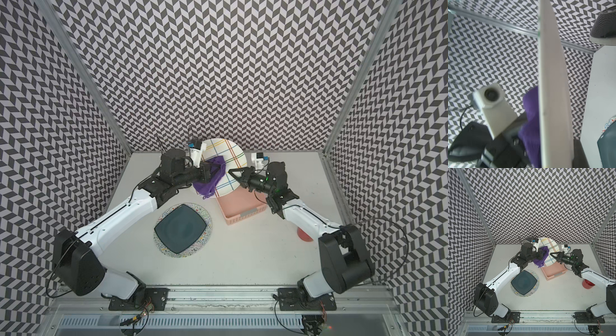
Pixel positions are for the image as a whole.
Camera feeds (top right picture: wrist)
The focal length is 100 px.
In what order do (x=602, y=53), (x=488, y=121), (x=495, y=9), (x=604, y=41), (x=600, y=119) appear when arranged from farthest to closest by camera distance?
1. (x=495, y=9)
2. (x=602, y=53)
3. (x=600, y=119)
4. (x=604, y=41)
5. (x=488, y=121)

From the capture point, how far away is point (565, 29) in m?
0.590

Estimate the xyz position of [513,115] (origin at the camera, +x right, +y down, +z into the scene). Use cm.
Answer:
(-3.1, 5.5, 20.6)

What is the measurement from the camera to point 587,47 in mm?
674

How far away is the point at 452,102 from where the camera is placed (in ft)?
2.437

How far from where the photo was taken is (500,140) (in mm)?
172

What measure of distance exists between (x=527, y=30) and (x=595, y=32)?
0.579 metres

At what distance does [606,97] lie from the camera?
0.402 metres

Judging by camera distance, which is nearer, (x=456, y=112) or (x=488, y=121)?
(x=488, y=121)

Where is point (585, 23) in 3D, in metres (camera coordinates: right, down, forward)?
(0.276, -0.297, 0.477)

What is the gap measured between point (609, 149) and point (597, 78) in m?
0.341

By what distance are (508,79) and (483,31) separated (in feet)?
1.046

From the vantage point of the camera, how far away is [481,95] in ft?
0.591

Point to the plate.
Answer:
(554, 84)

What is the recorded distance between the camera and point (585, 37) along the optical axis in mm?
585

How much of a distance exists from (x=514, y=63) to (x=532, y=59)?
12.2 cm

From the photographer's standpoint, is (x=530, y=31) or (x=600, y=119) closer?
(x=600, y=119)

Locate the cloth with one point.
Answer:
[531,116]

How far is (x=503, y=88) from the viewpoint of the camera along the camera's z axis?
737 mm
